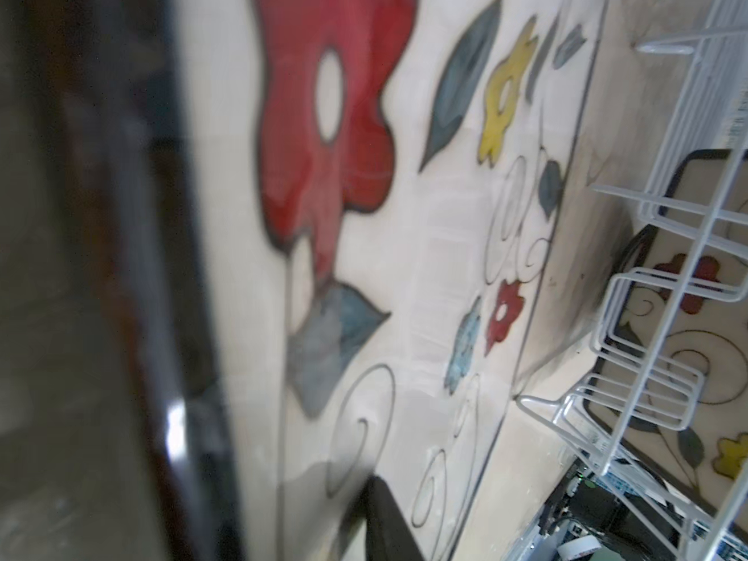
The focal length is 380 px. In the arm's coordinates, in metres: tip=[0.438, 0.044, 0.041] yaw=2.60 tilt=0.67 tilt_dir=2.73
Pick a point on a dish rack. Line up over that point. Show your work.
Dish rack: at (655, 397)
Where the gripper would land: (255, 435)
Error right in the image ≈ 0.305 m
Error up in the image ≈ -0.100 m, ignoring height (the point only appears above the landing spot because of the viewpoint)
Image right, in the arm's axes = (cos(yaw), sin(yaw)) = (cos(2.60), sin(2.60)) = (-0.857, 0.516)
Image up, in the arm's axes = (-sin(yaw), cos(yaw)) = (-0.516, -0.857)
Move = error right · image right + error up · image up = 0.305 · (-0.857, 0.516) + (-0.100) · (-0.516, -0.857) = (-0.210, 0.243) m
New position = tip + move = (0.438, 0.044) + (-0.210, 0.243) = (0.228, 0.287) m
Distance to move = √((-0.210)² + 0.243²) = 0.321 m
Lined up before moving (within 0.02 m)? 0.321 ≥ 0.02, so no
